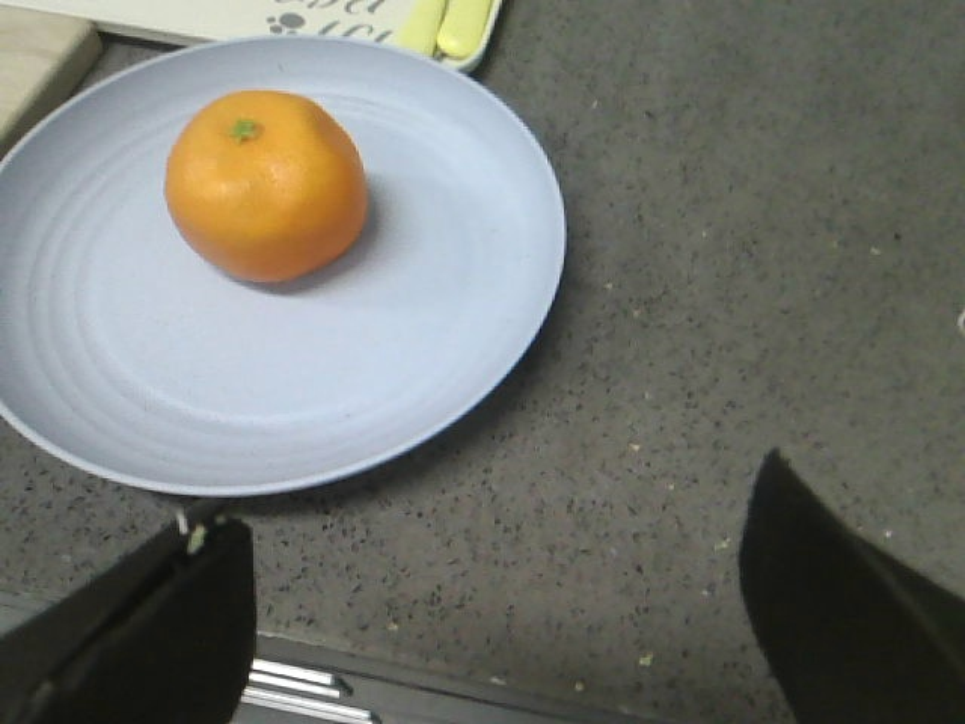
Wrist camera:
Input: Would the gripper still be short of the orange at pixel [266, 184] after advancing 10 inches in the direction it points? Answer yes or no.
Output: no
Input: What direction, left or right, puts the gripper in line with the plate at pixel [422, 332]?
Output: left
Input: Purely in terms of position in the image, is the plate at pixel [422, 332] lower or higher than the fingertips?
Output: higher
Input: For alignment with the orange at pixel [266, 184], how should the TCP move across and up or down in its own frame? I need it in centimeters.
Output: left by 7.8 centimeters; up by 3.2 centimeters
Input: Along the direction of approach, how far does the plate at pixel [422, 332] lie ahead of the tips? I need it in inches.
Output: 6.9 inches
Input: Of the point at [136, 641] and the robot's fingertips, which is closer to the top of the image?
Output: the robot's fingertips
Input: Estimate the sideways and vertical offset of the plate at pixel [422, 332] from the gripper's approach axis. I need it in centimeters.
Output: left by 2.6 centimeters; down by 2.6 centimeters
